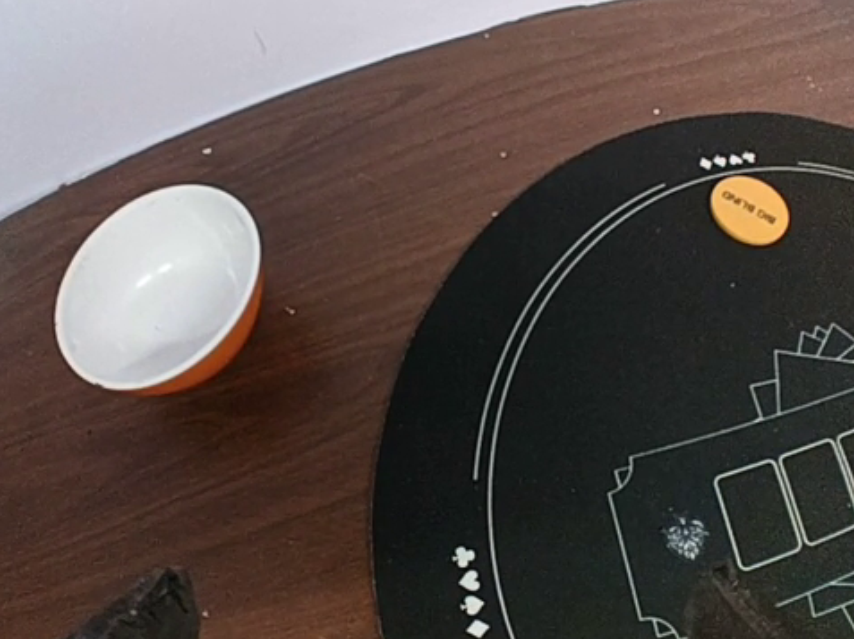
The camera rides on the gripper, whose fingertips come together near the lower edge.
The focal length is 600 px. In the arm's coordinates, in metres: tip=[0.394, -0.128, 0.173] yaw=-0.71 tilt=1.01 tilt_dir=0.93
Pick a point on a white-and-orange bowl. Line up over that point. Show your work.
White-and-orange bowl: at (160, 289)
Going straight down, the gripper lands at: (486, 633)
Offset right in the image ≈ -0.172 m
Offset up in the image ≈ 0.169 m
Image right, in the arm's axes = (cos(yaw), sin(yaw)) = (cos(-0.71), sin(-0.71)) = (0.758, -0.652)
Image up, in the arm's axes = (-sin(yaw), cos(yaw)) = (0.652, 0.758)
Move = offset right × image right + offset up × image up = -0.172 × (0.758, -0.652) + 0.169 × (0.652, 0.758) = (-0.020, 0.240) m
Target = tip + move = (0.394, -0.128) + (-0.020, 0.240) = (0.374, 0.112) m
Distance to move = √((-0.020)² + 0.240²) = 0.241 m
Lined up to begin with (within 0.02 m)? 0.241 ≥ 0.02, so no
